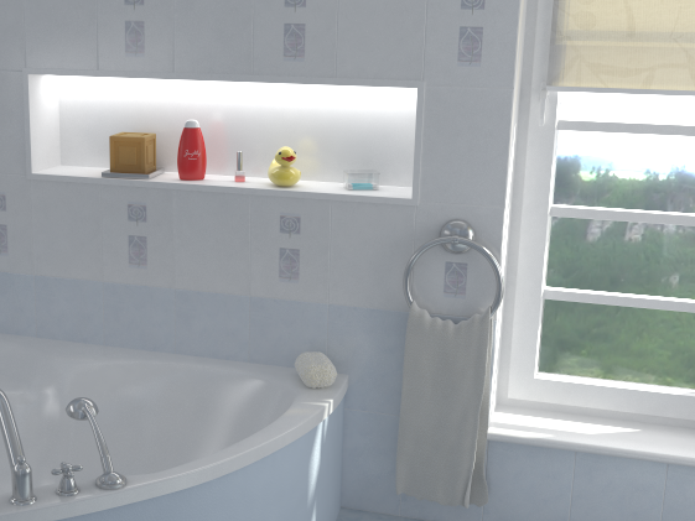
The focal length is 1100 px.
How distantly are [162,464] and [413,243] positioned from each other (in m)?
1.04

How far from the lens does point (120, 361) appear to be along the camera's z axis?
136 inches

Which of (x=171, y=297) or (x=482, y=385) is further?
(x=171, y=297)

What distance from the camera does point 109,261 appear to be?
351 cm

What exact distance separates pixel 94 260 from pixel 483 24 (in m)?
1.42

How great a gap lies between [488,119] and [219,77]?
80 cm

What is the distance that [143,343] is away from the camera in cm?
354

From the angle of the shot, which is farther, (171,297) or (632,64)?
(171,297)

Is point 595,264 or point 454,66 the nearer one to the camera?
point 454,66

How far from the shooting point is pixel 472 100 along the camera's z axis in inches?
123

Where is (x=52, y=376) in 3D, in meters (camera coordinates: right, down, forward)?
(-0.93, 0.37, 3.41)

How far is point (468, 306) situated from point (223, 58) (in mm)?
1031

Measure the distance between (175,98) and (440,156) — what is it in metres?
0.92

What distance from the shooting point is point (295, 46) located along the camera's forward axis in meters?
3.21

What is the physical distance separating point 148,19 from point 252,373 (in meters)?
1.12

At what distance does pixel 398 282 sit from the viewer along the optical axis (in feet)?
10.8

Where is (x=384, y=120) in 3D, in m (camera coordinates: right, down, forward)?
(0.11, -0.43, 3.40)

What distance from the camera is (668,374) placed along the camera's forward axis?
3369mm

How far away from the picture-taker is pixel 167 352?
11.6ft

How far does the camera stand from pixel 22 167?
3508 mm

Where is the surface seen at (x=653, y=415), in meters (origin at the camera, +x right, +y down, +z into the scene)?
(0.92, 0.47, 3.39)
